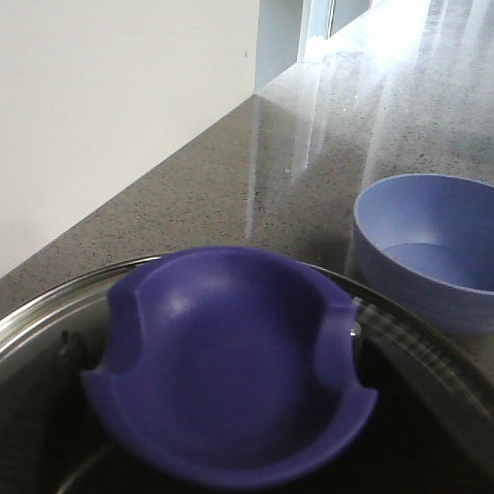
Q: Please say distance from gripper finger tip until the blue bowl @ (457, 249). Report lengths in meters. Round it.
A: ~0.37 meters
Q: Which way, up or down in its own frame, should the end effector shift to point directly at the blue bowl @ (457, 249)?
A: down
